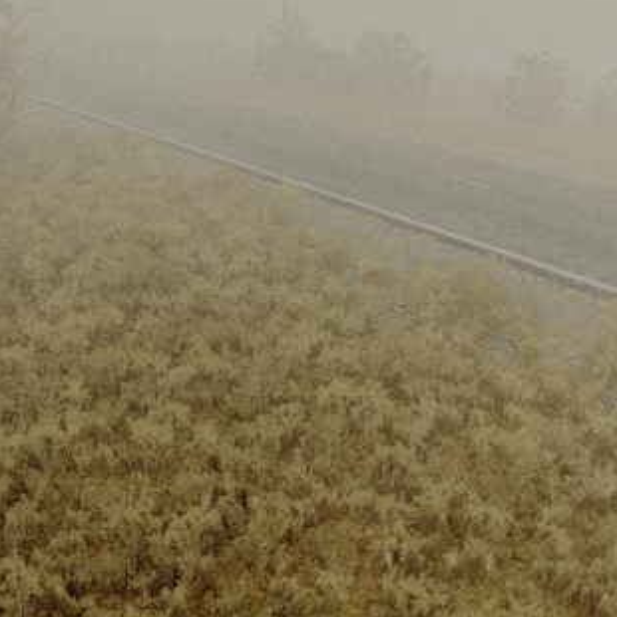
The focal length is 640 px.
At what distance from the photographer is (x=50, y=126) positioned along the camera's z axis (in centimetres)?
2150

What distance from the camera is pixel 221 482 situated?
22.5ft

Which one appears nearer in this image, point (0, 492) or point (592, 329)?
point (0, 492)

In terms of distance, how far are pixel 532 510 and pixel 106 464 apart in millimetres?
4646

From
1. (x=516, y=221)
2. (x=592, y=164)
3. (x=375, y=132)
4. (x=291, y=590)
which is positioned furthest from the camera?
(x=375, y=132)

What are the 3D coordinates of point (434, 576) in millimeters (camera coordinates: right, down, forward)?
(1167, 2494, 6031)

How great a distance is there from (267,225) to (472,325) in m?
4.96

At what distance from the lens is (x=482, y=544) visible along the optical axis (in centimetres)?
610

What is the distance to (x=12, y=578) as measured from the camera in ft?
16.5

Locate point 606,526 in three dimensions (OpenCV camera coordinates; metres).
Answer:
(2.79, 2.05, 6.15)

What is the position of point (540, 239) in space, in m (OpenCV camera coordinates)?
(4.82, -1.45, 13.52)

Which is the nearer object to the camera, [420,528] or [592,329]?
[420,528]

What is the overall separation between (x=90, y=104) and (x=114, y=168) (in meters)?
10.2

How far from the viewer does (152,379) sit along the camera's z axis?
8.21 m

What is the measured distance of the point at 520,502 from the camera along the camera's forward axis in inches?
266

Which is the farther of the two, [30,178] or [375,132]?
[375,132]

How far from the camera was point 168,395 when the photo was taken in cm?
841

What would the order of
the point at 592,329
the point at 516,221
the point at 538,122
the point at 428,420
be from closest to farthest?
the point at 428,420
the point at 592,329
the point at 516,221
the point at 538,122

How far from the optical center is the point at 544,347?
31.3 ft

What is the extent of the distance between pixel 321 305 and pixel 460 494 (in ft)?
13.3

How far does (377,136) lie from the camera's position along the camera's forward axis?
23.0 m

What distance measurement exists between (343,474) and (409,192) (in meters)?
10.5

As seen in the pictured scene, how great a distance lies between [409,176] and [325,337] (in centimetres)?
951
